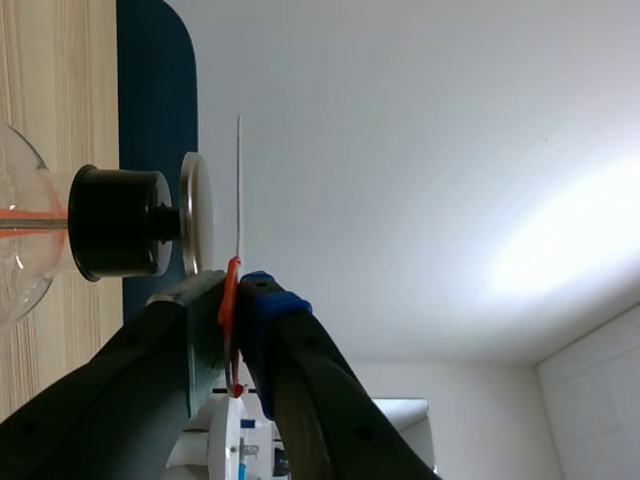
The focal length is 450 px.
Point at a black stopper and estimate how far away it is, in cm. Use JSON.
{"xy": [123, 220], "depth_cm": 13.9}
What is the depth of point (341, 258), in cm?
164.8
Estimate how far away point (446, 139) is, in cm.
115.4
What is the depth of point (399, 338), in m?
2.29
